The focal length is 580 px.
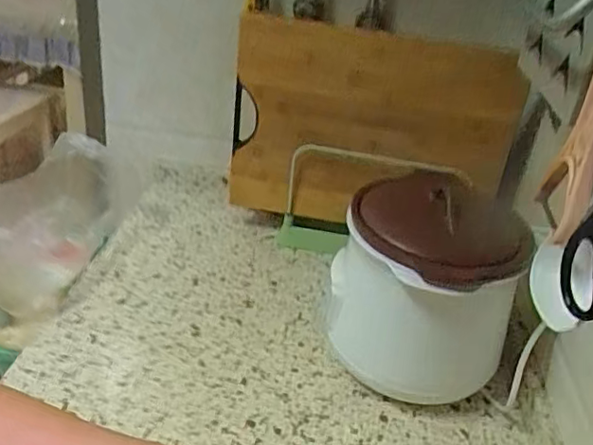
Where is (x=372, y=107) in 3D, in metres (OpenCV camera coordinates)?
(0.107, -0.162, 0.823)

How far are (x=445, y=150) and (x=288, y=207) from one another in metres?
0.26

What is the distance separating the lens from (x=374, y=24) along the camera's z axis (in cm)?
76.8

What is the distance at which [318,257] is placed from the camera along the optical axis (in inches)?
35.58

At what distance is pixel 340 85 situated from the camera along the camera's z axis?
0.78 metres

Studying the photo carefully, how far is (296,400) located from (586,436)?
297 millimetres

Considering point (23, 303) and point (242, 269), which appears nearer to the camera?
point (23, 303)

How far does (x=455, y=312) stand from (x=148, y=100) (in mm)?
771

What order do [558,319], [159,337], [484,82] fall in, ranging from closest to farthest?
1. [558,319]
2. [159,337]
3. [484,82]

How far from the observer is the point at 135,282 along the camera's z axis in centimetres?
80.9

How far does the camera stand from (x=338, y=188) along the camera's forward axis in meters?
0.88

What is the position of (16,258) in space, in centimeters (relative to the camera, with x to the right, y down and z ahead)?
(-37.7, 4.9, 78.7)

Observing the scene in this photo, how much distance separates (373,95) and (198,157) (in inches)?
15.33

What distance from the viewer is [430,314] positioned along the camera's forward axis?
563 millimetres

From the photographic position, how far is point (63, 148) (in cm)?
83.9

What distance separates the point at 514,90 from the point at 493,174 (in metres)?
0.15

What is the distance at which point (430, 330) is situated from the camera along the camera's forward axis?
0.58 meters

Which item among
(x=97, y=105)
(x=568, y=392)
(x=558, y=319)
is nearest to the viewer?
(x=558, y=319)

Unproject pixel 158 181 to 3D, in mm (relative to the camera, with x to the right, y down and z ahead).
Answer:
(-246, -73, 1043)

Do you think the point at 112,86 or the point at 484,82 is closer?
the point at 484,82

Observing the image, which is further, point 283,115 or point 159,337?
point 283,115

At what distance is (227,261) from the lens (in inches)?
34.74

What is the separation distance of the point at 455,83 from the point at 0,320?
66.1 cm
